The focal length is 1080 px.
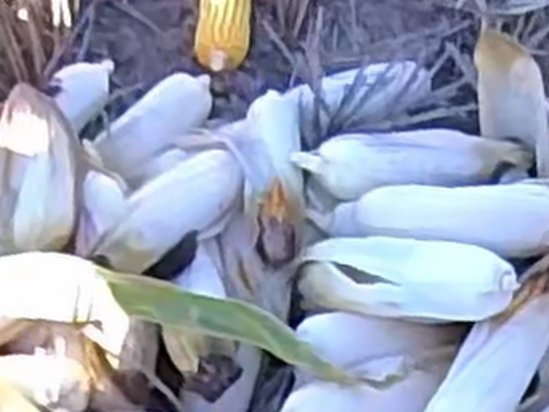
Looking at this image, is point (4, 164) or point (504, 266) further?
point (4, 164)

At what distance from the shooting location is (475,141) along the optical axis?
1.012m

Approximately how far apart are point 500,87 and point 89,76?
0.414 m

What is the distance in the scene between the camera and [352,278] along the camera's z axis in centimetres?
84.8

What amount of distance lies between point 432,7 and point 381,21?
6.4 cm

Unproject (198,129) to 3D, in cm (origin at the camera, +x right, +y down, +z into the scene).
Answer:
(-7.4, -7.5, 109.0)

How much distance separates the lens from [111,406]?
875 millimetres

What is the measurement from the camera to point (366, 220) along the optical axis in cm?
92.2

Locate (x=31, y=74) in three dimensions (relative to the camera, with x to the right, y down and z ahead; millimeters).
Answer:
(-245, -133, 1155)

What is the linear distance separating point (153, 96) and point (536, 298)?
0.454 metres

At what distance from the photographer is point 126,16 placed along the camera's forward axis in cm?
125.0

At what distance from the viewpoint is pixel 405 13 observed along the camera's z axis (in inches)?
49.30

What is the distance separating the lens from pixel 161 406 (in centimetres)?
88.4

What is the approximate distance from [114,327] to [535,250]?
0.341 m

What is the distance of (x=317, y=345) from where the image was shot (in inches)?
33.28

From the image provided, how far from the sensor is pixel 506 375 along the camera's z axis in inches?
32.06

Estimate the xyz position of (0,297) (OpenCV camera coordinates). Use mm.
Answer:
(-213, 73, 882)

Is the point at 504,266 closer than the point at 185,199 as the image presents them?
Yes

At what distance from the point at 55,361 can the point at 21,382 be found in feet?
0.105

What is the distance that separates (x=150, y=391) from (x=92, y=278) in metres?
0.102

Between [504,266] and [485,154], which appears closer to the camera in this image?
[504,266]
